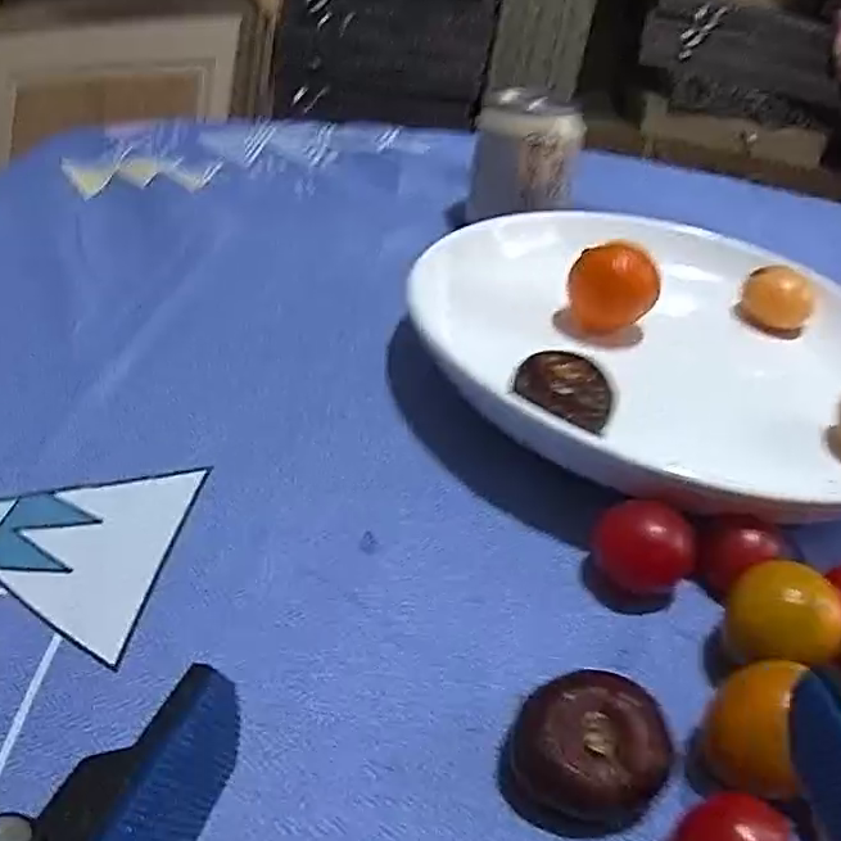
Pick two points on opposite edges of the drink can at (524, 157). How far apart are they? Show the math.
Physical size ≈ 6.1 cm
Edge pixels: (474, 151), (575, 164)
Size in pixels = sqrt((575 - 474)^2 + (164 - 151)^2) = 102 px
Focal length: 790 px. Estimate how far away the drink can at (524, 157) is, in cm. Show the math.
Depth = focal length * physical size / size in pixels = 790 * 6.1 / 102 = 47.2 cm
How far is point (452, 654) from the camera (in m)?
0.224
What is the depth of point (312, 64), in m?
1.278
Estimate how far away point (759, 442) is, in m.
0.320
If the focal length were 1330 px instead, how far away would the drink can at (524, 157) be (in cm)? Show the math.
Depth = focal length * physical size / size in pixels = 1330 * 6.1 / 102 = 79.5 cm
